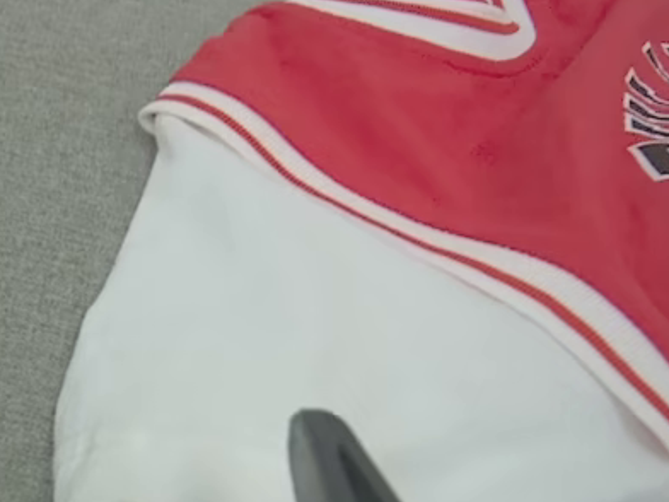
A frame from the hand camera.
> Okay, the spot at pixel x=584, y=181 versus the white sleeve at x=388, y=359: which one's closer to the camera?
the white sleeve at x=388, y=359
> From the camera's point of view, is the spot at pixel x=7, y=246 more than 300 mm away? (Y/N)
N
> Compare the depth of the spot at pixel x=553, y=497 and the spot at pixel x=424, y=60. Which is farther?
the spot at pixel x=424, y=60
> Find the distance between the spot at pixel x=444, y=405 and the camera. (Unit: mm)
164 mm
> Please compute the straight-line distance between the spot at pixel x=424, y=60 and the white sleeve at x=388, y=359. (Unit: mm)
108 mm
